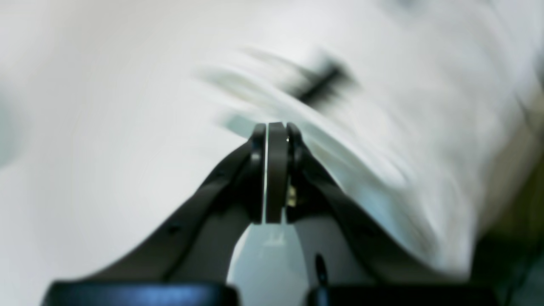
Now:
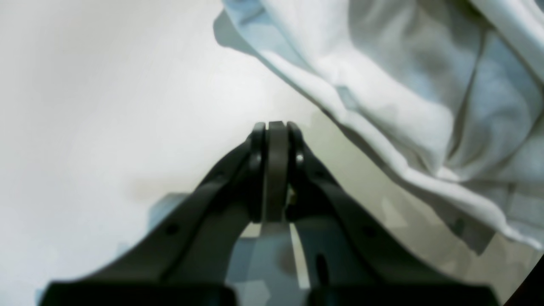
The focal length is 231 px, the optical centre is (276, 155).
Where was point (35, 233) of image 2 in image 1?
[150, 213]
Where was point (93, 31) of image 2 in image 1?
[154, 114]
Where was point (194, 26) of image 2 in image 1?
[194, 96]
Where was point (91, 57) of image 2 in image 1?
[155, 126]
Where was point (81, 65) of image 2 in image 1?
[152, 131]
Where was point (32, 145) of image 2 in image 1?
[141, 172]
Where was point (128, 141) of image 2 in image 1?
[179, 159]
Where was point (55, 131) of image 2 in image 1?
[148, 163]
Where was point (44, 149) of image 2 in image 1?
[146, 172]
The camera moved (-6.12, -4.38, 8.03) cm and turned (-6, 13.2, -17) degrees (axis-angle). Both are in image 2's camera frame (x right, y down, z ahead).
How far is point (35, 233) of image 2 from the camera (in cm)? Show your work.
Match in image 1: (150, 213)
Lens distortion: too large to triangulate
Depth by eye ~ 9.8 cm
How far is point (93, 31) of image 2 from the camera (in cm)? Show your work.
Match in image 1: (154, 114)
Lens distortion: small
Corrected for the turn = (154, 114) rotated by (6, -13.2, 17) degrees = (96, 29)
Disparity in x = 96 - 93 = 3 px, too small to triangulate
Depth by eye ~ 9.7 cm
